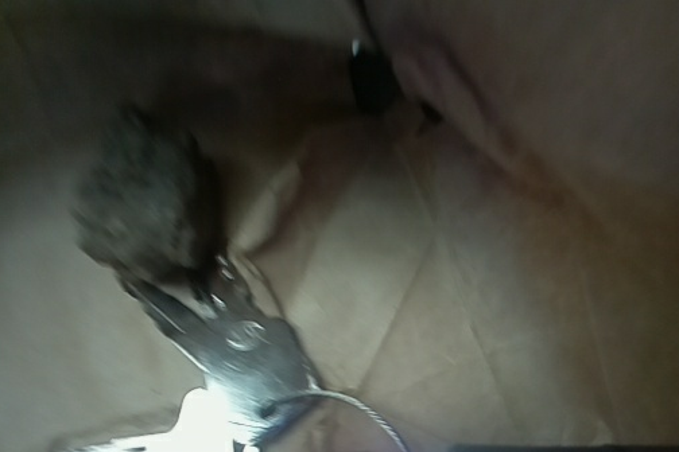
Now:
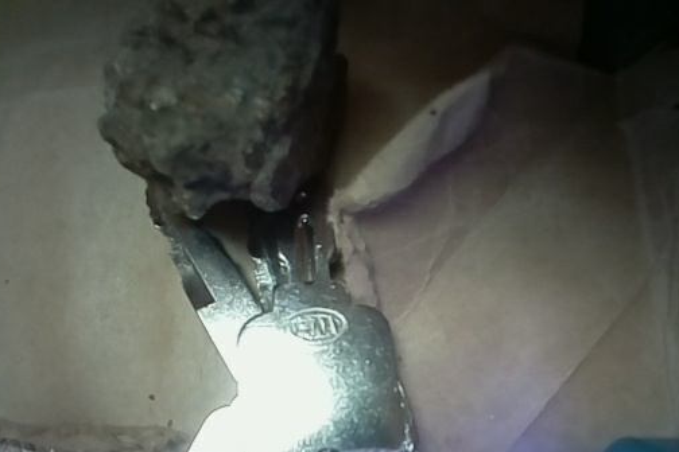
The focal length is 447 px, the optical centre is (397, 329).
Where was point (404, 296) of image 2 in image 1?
[289, 290]
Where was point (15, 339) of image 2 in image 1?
[61, 384]
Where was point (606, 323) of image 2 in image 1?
[414, 271]
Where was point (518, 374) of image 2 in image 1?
[369, 316]
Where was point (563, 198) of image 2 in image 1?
[369, 203]
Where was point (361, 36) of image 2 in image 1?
[215, 132]
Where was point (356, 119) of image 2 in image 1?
[228, 189]
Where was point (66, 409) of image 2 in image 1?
[109, 415]
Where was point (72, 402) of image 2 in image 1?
[111, 410]
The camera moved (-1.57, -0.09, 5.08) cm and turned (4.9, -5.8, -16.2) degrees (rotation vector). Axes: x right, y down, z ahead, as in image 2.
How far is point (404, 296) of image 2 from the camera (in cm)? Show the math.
In image 1: (289, 290)
Lens distortion: small
With the camera's turn undone = (289, 290) rotated by (-4.9, 5.8, 16.2) degrees = (345, 307)
Parallax in x = 345 - 404 = -59 px
Pixels from centre = 345 - 397 = -52 px
Depth = (focal length · move right - pixels from centre · move ahead) / parallax = (447 · (-1.57) - (-52) · 5.08) / (-59) = (-701.79 - (-264.16)) / (-59) = -437.63 / (-59) = 7.4 cm
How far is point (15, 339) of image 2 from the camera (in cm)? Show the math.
In image 1: (61, 384)
Lens distortion: too large to triangulate
Estimated depth ≈ 6.8 cm
